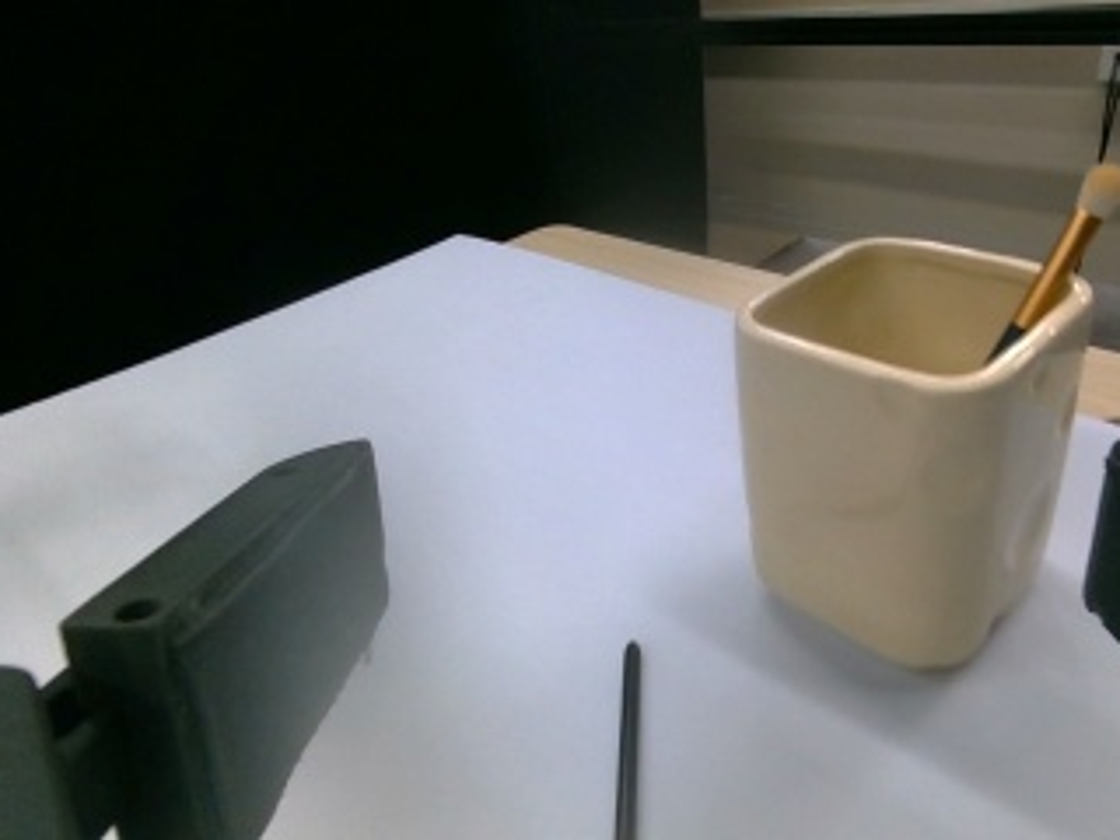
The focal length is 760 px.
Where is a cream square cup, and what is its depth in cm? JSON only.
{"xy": [901, 439], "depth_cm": 18.9}
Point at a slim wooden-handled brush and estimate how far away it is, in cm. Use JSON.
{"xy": [1107, 180], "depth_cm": 20.2}
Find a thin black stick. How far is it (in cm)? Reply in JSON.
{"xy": [628, 656], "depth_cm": 25.6}
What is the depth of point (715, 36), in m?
1.199
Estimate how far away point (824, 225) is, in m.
1.646
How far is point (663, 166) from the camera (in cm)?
132.9
